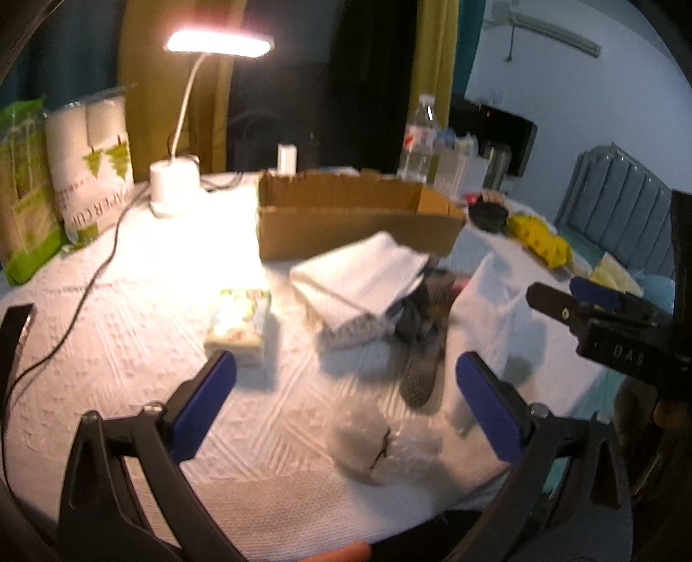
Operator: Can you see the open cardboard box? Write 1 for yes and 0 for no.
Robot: 1
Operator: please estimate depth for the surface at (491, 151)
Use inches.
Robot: 21.6 inches.
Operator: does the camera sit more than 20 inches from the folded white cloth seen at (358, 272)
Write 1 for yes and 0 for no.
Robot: 0
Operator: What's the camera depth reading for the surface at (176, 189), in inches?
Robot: It's about 14.2 inches away.
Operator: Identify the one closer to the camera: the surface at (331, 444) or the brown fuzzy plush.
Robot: There isn't a brown fuzzy plush in this view.
